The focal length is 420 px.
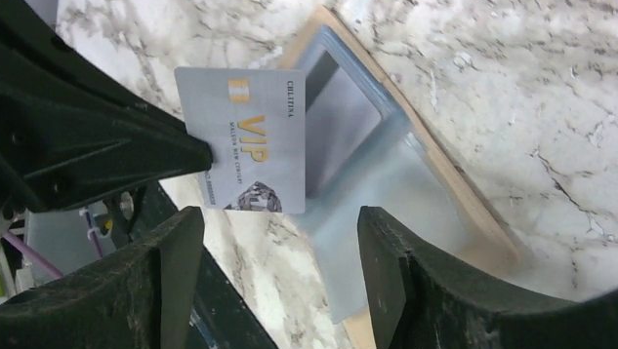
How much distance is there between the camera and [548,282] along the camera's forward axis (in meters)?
0.16

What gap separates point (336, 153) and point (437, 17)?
3.14 inches

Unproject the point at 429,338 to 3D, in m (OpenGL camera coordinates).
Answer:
(0.022, -0.030, -0.077)

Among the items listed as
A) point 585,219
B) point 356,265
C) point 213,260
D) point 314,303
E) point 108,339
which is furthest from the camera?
point 213,260

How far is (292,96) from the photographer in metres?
0.17

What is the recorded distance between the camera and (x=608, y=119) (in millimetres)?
145

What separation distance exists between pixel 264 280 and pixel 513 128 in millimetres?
189

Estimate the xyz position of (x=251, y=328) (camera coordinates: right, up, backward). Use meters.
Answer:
(-0.042, -0.112, -0.309)

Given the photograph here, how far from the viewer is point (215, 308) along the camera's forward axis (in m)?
0.34

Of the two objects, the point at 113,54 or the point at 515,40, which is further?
the point at 113,54

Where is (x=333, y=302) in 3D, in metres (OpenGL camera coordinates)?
(0.013, -0.071, -0.236)

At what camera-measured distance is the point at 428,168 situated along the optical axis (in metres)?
0.19

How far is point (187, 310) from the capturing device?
12.7 centimetres

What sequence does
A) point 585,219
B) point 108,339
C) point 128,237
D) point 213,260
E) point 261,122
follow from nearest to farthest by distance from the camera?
point 108,339 → point 585,219 → point 261,122 → point 213,260 → point 128,237

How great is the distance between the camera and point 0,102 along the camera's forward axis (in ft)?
0.54

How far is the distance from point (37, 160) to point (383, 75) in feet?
0.53

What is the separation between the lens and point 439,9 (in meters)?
0.18

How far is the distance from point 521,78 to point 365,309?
0.13 meters

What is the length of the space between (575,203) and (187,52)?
288 millimetres

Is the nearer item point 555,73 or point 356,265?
point 555,73

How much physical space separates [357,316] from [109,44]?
0.39 meters

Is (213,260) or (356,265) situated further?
(213,260)

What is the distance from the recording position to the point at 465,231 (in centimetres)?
17.5
